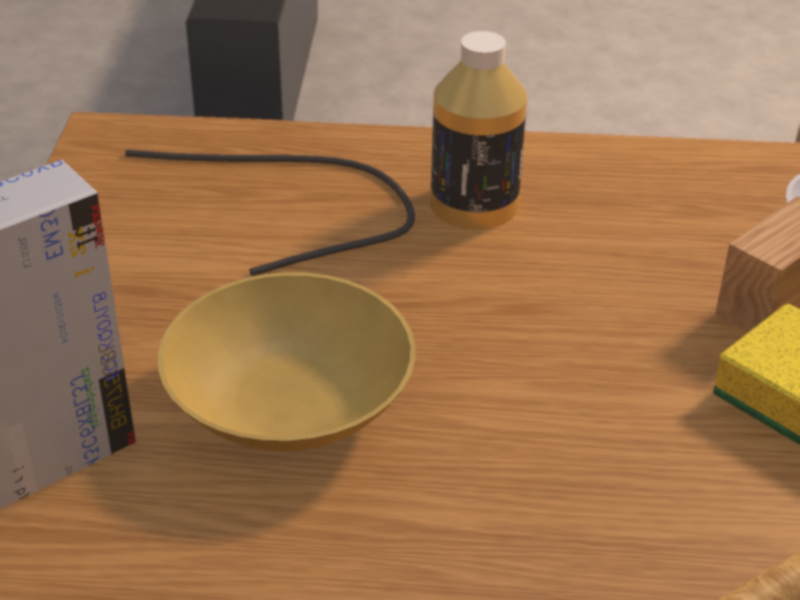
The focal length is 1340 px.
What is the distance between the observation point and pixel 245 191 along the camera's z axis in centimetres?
99.8

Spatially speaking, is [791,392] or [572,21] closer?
[791,392]

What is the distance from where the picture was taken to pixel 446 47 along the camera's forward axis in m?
2.690

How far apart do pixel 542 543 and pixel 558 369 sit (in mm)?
145

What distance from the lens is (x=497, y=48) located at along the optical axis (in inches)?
35.38

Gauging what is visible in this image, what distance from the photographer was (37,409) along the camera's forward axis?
0.727 meters

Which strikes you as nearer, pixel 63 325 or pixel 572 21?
pixel 63 325

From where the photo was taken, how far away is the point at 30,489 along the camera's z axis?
0.754m

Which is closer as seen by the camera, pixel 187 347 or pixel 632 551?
pixel 632 551

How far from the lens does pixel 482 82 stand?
0.905 metres

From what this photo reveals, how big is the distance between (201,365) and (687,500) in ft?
0.982

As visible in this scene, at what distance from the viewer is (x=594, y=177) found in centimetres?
101.8

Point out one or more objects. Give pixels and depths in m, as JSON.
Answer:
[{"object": "bowl", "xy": [286, 360], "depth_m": 0.843}, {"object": "block", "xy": [762, 269], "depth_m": 0.845}]

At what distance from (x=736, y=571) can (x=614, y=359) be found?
17.8 centimetres

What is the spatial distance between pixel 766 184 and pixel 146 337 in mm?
477

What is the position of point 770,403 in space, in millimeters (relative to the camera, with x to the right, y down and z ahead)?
(220, 61, 796)

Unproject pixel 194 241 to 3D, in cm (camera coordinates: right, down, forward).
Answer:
(-14.5, -4.1, 94.8)

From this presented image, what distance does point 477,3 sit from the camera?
284.5cm
